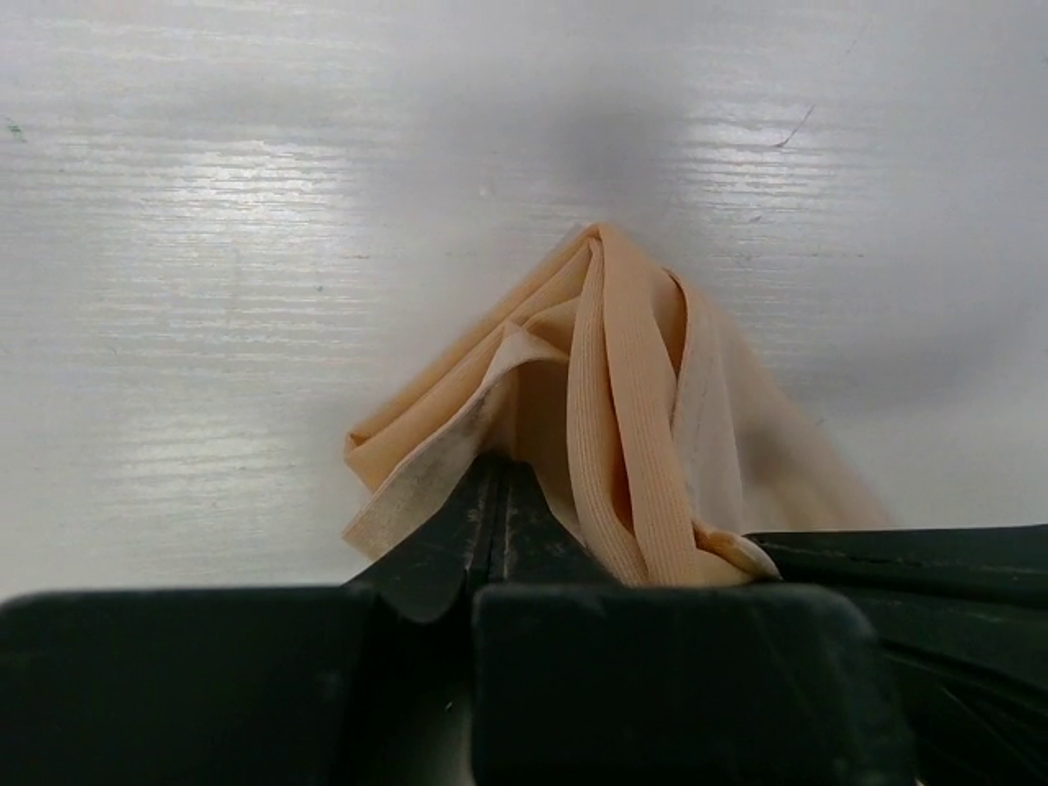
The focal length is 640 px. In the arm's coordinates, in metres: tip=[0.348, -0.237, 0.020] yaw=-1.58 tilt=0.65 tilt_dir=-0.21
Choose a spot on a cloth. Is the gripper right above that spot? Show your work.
Cloth: pixel (606, 372)
Going straight down, the gripper lands at: (500, 462)
Offset right in the image ≈ 0.017 m
Offset up in the image ≈ 0.029 m
Image right, in the arm's axes = (cos(yaw), sin(yaw)) = (cos(-1.58), sin(-1.58)) = (-0.009, -1.000)
Image up, in the arm's axes = (-sin(yaw), cos(yaw)) = (1.000, -0.009)
Move = offset right × image right + offset up × image up = 0.017 × (-0.009, -1.000) + 0.029 × (1.000, -0.009) = (0.029, -0.017) m
New position = tip + move = (0.348, -0.237) + (0.029, -0.017) = (0.377, -0.254) m
Distance to move = √(0.029² + (-0.017)²) = 0.034 m
Lined up (within 0.02 m)? 0.034 ≥ 0.02, so no
